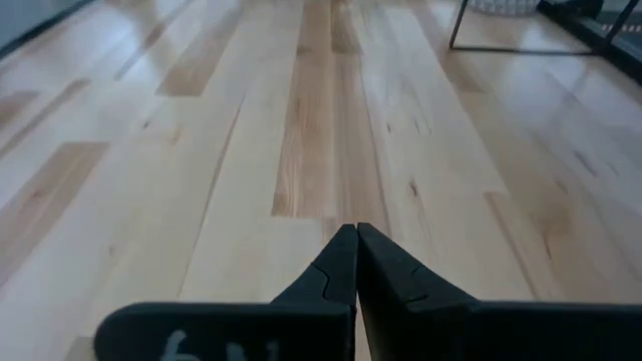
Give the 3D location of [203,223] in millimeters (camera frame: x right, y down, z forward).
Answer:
(-83, 25, 213)

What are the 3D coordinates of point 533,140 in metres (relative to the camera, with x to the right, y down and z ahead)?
(0.185, -0.040, 0.295)

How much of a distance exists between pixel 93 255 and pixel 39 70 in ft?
0.912

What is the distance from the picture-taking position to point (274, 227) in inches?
8.43

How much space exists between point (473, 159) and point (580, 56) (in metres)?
0.307

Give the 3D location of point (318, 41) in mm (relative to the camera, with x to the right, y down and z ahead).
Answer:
(-14, -188, 427)

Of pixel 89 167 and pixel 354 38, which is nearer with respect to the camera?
pixel 89 167

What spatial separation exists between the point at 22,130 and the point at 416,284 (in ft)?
1.150

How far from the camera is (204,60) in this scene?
0.375 meters

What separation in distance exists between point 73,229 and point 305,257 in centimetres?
14.9

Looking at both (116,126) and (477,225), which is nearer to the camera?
(477,225)

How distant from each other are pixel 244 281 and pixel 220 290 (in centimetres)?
1.4

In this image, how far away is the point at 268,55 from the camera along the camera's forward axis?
391 millimetres

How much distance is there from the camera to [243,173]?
0.812 feet

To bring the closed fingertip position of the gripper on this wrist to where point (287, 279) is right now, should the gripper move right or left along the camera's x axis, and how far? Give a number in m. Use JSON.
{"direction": "left", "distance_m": 0.035}

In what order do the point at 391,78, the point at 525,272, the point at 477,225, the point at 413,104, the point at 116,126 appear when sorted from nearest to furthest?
the point at 525,272, the point at 477,225, the point at 116,126, the point at 413,104, the point at 391,78

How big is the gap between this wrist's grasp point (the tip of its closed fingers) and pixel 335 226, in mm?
109

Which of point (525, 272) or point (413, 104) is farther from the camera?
point (413, 104)

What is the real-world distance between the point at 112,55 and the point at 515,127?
0.444 meters

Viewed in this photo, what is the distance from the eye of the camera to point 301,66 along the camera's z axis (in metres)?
0.376

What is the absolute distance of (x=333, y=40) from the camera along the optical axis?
0.431 m

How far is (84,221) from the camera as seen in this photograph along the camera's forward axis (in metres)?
0.210

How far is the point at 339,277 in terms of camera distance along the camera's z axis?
0.068 m

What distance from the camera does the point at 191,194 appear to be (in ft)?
0.758

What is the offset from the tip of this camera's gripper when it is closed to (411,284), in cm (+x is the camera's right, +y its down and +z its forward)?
(0.6, 0.2, -4.3)

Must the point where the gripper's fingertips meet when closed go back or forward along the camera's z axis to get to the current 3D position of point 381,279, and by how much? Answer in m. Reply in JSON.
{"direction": "back", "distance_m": 0.038}

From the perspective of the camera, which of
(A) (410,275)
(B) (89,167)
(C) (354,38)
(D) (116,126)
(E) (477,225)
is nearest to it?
(A) (410,275)
